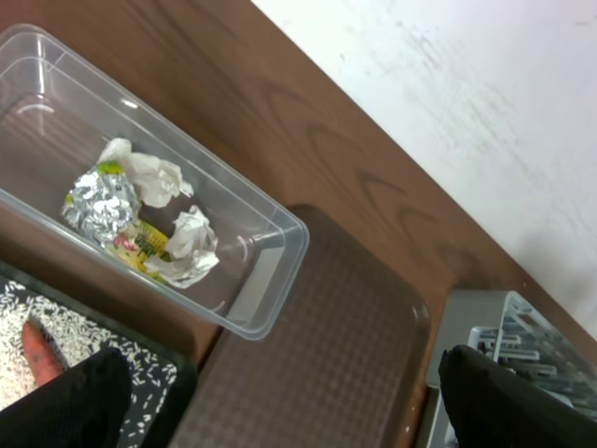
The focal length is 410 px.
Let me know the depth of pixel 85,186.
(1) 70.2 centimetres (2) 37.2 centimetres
2
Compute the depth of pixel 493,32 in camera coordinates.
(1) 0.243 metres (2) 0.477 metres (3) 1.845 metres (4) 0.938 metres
2
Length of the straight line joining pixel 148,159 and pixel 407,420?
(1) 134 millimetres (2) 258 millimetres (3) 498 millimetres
3
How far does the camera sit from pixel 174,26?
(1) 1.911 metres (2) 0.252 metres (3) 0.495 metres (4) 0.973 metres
3
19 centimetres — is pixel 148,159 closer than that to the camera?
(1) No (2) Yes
1
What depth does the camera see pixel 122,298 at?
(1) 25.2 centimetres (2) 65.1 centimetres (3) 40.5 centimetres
3
